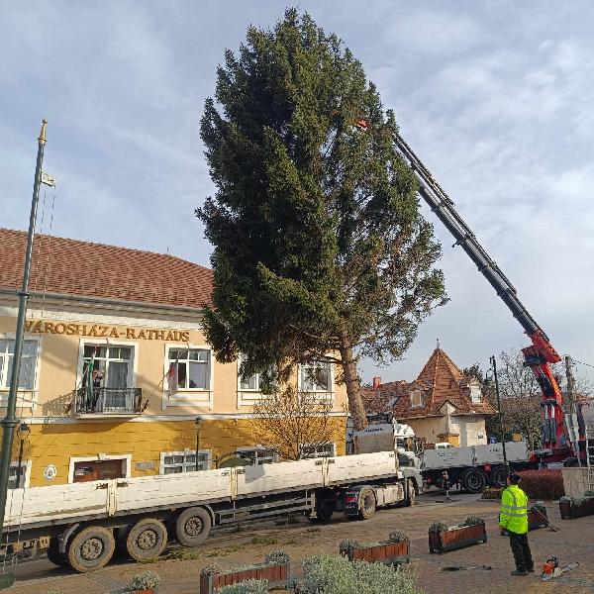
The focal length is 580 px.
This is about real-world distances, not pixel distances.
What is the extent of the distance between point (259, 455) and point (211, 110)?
544 inches

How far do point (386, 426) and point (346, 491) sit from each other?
14.3 feet

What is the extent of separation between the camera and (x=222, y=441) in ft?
76.2

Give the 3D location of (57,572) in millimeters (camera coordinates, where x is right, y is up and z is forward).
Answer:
(-5667, -6536, 13773)

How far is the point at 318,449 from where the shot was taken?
25266mm

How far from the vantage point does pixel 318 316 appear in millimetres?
16203

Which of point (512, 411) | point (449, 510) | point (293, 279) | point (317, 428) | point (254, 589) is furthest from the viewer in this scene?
point (512, 411)

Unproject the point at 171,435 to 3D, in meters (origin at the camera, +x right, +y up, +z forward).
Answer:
(-4.75, -5.24, 22.05)

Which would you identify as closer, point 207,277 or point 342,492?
point 342,492

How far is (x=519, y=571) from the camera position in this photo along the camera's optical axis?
1025 cm

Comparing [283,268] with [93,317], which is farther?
[93,317]

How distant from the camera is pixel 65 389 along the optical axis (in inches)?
806

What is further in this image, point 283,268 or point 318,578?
point 283,268

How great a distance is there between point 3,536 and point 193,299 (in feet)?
42.9

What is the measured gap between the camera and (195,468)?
22.5m

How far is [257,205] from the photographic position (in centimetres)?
1780

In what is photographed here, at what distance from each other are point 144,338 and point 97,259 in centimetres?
493

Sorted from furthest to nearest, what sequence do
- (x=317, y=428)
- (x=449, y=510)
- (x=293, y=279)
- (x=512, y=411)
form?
1. (x=512, y=411)
2. (x=317, y=428)
3. (x=449, y=510)
4. (x=293, y=279)

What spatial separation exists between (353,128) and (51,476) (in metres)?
15.3

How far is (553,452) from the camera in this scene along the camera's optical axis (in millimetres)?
25578

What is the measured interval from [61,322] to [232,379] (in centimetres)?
712

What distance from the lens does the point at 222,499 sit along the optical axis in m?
15.9

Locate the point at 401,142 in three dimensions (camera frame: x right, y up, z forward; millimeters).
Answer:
(4345, 6445, 24172)
